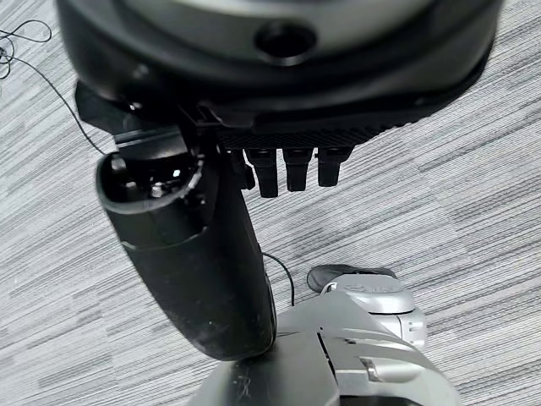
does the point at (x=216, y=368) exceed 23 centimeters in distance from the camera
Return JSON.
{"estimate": false}
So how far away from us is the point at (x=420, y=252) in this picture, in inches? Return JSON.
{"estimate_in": 22.7}
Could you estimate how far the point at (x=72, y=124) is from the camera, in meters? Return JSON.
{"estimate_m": 0.908}
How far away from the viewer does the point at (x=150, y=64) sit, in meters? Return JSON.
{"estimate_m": 0.045}
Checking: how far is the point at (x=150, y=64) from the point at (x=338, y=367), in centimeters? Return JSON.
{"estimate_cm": 13.0}
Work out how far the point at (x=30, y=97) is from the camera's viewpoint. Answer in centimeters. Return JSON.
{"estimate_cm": 101.3}
